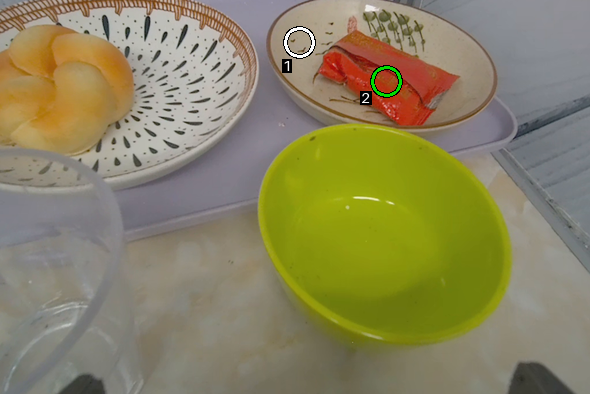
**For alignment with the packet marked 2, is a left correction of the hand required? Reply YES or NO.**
NO

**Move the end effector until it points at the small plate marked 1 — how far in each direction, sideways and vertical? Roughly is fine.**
Right 0 inches and up 1 inch

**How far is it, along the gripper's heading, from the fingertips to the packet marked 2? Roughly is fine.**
9 inches

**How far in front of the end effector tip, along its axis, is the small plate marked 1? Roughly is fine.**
11 inches

